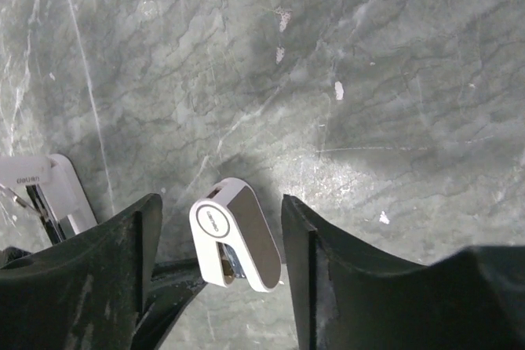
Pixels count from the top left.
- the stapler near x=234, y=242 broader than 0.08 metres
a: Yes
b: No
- b
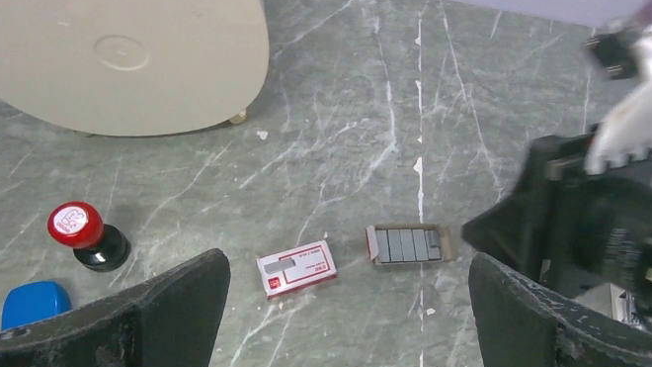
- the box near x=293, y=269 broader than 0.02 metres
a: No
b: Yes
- b
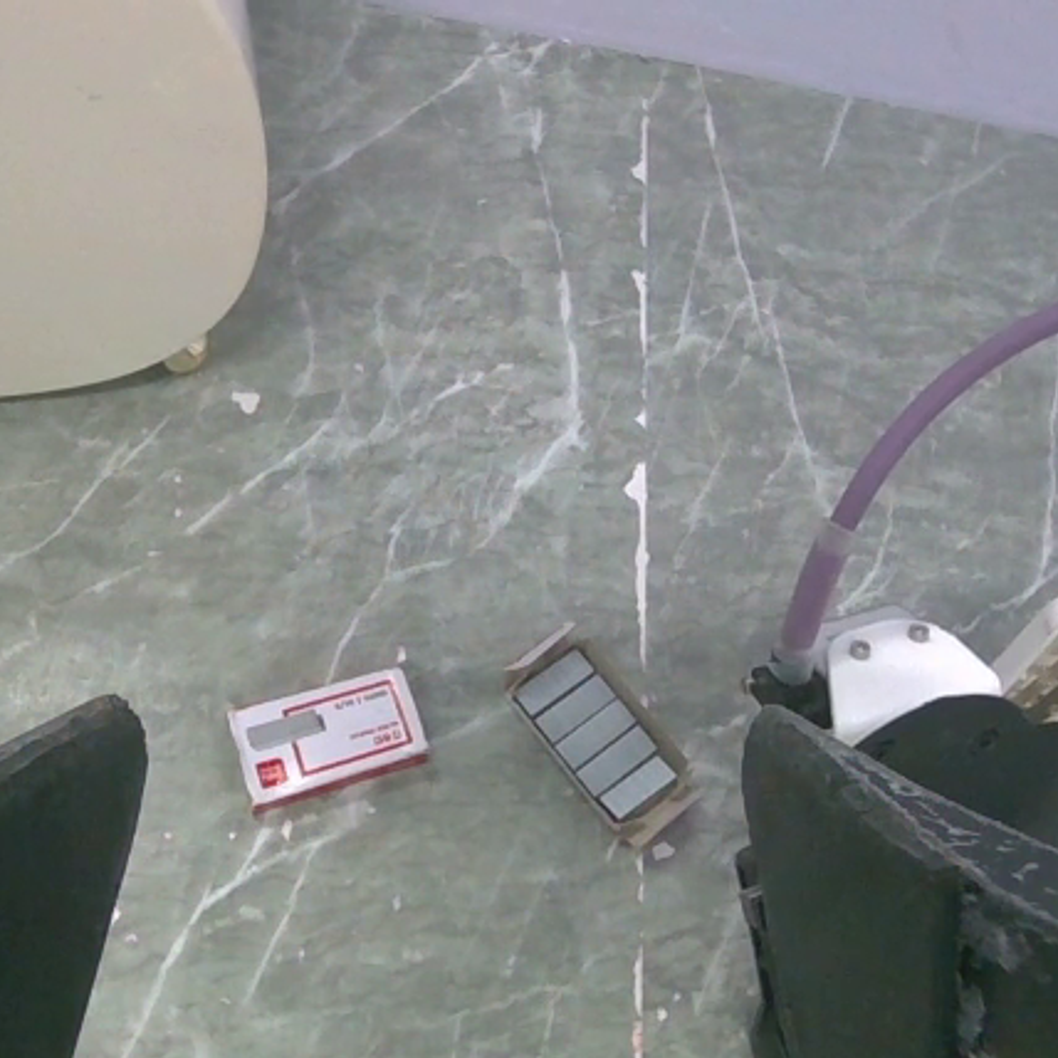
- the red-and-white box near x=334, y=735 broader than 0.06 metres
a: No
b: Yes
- a
